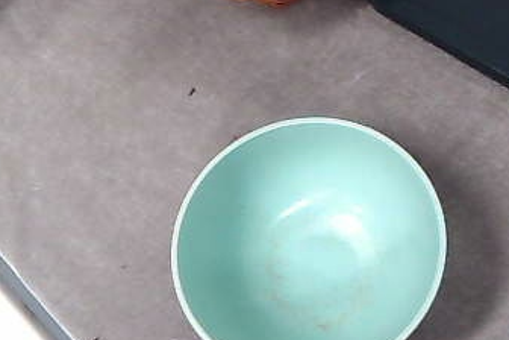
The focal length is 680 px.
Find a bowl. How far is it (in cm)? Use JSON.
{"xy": [311, 236], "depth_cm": 34.8}
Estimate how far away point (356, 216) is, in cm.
33.8
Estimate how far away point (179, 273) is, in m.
0.306
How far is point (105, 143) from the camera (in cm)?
41.8
